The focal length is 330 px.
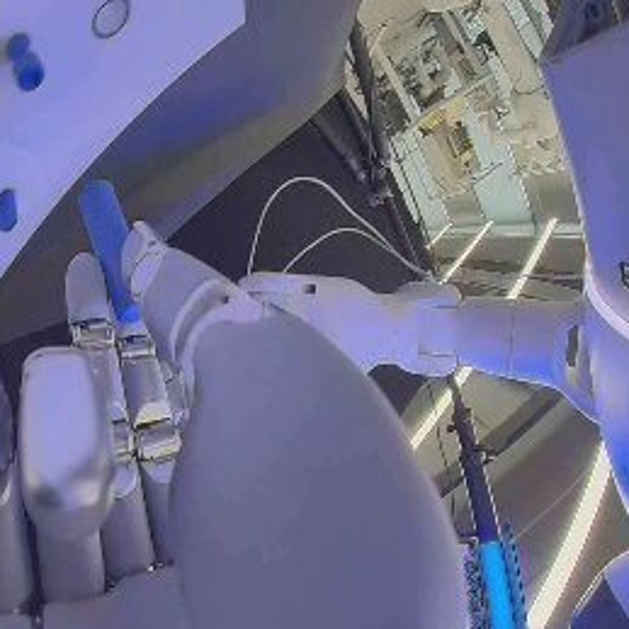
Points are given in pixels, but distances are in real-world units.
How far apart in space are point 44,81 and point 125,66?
57mm

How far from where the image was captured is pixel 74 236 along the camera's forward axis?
286mm

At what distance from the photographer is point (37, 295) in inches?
12.16

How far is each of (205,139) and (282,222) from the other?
30.3 cm

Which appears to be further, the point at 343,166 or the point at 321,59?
the point at 343,166

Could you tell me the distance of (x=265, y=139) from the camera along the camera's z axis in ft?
1.801

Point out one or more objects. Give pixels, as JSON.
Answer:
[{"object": "blue rod", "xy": [105, 251]}]

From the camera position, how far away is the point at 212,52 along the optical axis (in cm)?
22.7

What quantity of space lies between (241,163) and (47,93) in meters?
0.462

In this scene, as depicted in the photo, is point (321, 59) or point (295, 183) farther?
point (295, 183)

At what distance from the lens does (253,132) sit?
0.472 metres

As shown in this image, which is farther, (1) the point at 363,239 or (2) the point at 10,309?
(1) the point at 363,239

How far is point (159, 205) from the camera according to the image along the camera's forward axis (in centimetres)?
42.4

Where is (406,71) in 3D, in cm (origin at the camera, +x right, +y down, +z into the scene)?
(107.2, -201.7, 318.5)

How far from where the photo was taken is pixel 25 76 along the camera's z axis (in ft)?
0.280

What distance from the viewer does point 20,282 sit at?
25.1 centimetres

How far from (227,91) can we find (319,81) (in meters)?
0.229

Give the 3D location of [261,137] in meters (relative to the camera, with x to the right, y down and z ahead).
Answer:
(-0.077, -0.237, 0.515)
